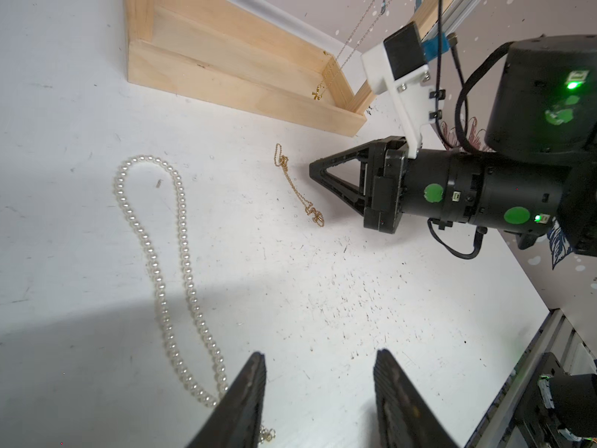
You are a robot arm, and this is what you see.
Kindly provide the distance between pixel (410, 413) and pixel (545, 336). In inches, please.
Close to 22.7 in.
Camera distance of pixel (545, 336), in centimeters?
42.6 cm from the camera.
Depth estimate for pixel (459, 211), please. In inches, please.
Approximately 7.6 in.
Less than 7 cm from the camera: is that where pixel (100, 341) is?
No.
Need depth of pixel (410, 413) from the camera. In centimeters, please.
6.4 cm or so.
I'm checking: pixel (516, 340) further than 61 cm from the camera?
No.
